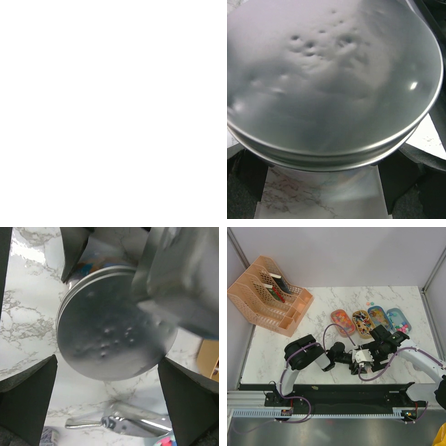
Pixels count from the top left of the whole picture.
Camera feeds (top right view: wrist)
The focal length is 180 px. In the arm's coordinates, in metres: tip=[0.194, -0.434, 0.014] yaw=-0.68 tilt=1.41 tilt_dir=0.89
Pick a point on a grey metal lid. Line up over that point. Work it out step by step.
Grey metal lid: pixel (323, 77)
Where the gripper would land: (323, 132)
Offset right in the image ≈ 0.004 m
Offset up in the image ≈ -0.020 m, ignoring height (the point only appears above the landing spot because of the viewpoint)
Image right, in the arm's axes = (cos(yaw), sin(yaw)) = (cos(-0.68), sin(-0.68)) = (0.778, -0.629)
Image up, in the arm's axes = (-sin(yaw), cos(yaw)) = (0.629, 0.778)
Move = offset right × image right + offset up × image up = 0.004 × (0.778, -0.629) + (-0.020) × (0.629, 0.778) = (-0.009, -0.018) m
Goal = tip + move = (0.194, -0.434) + (-0.009, -0.018) = (0.185, -0.452) m
Length of the move = √((-0.009)² + (-0.018)²) = 0.02012 m
Lined up already (within 0.02 m)? 0.02012 ≥ 0.02, so no
